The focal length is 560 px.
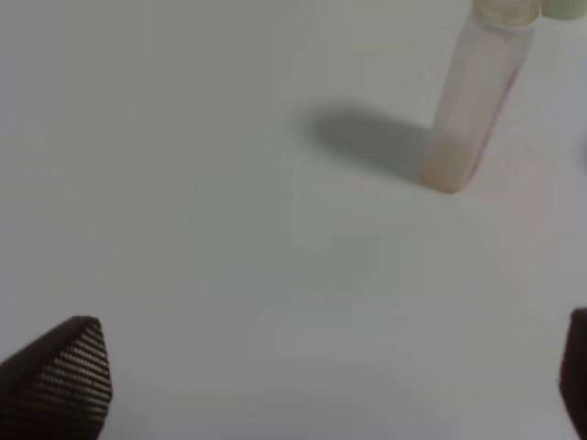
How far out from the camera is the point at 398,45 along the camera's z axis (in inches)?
20.47

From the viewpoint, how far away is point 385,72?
49.2 cm

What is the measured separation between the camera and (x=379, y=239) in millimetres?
372

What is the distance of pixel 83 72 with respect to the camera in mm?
486

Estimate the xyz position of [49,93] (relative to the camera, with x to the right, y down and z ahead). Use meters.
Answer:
(-0.201, -0.103, 0.467)

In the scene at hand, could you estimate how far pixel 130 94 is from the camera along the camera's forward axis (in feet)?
1.53

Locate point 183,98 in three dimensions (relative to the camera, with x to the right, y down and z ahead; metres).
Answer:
(-0.090, -0.098, 0.466)

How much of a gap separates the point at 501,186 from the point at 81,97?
33.9cm

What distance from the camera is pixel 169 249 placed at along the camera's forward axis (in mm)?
365

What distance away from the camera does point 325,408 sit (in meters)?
0.30

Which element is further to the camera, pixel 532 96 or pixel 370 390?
pixel 532 96

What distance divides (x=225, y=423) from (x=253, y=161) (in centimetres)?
19.5

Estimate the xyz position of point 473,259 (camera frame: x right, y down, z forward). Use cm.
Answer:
(11.7, 2.8, 36.2)

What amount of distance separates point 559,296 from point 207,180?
0.804 ft

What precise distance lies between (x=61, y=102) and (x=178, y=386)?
273mm

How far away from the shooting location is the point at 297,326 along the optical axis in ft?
1.08

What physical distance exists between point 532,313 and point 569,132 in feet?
0.59

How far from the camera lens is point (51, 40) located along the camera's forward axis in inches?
20.31

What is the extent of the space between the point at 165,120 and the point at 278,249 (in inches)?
6.22

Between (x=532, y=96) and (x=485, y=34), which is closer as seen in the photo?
(x=485, y=34)
